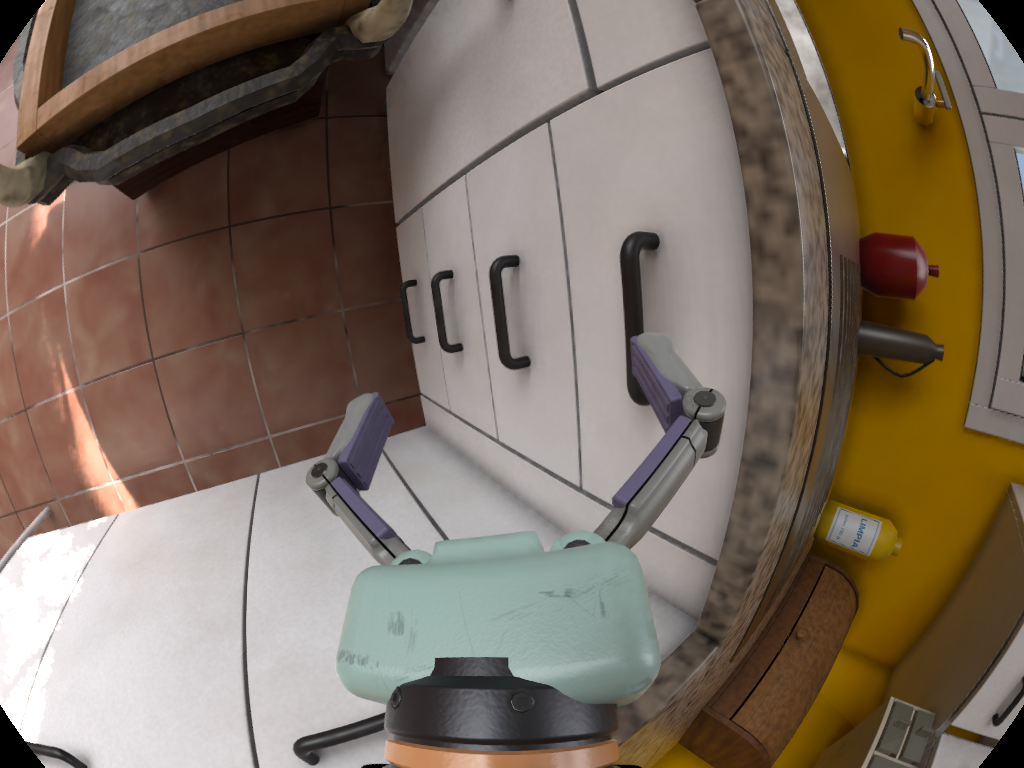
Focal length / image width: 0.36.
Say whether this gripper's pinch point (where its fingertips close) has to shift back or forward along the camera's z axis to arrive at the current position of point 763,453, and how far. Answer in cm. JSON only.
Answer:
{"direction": "forward", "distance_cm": 3.6}

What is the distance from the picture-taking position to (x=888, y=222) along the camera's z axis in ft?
1.125

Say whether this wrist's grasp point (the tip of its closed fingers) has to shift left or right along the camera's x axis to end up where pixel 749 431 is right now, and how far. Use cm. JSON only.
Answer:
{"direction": "right", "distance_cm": 13.5}

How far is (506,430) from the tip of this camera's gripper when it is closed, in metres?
0.360

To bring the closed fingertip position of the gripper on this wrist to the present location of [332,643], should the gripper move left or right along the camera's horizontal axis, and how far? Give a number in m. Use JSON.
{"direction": "left", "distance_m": 0.171}

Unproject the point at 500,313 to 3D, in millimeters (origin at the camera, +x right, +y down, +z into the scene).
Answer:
(-12, -71, 364)

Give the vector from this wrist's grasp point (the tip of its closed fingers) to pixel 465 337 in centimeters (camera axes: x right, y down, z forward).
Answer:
(-6.4, -6.6, 39.3)

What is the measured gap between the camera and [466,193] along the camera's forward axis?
0.422 m

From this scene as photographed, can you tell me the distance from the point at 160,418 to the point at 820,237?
44.92 inches

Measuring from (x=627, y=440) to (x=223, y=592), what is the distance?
1.666ft

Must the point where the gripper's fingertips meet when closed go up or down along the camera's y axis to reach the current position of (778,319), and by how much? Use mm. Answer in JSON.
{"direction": "up", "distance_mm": 30}

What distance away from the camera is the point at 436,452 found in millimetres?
682

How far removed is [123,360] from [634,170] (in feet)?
3.479

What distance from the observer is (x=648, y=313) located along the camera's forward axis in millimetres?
249

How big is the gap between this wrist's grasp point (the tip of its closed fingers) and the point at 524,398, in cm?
29.7

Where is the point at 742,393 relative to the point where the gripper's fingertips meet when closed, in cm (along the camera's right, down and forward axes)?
(14.9, 0.7, 6.9)

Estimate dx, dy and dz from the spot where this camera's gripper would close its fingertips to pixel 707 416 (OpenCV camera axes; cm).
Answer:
(5.1, 0.9, -4.9)

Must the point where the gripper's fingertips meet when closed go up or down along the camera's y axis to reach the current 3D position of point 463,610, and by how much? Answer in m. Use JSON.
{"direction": "down", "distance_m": 0.037}

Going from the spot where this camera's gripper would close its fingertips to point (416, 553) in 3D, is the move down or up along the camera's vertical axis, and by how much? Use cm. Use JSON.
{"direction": "down", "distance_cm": 3.7}

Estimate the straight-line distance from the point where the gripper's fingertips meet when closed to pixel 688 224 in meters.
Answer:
0.170
